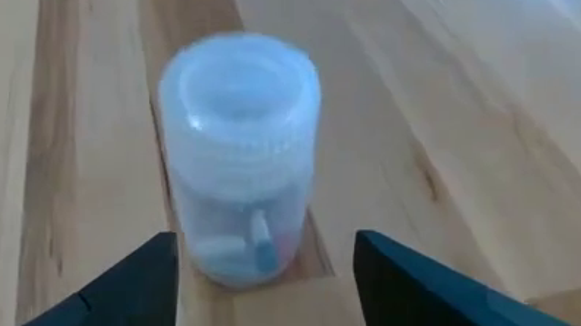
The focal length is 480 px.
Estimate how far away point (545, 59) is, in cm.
18.2
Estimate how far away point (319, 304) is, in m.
0.127
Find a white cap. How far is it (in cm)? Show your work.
Location: (240, 86)
Endpoints: (240, 34), (240, 201)
Span in the image = 201 − 34 = 167 px
Physical span ≈ 3.4 cm
Distance = focal length × physical span ÷ span in the image = 480 × 3.4 ÷ 167 = 9.8 cm
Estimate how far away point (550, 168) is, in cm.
15.1
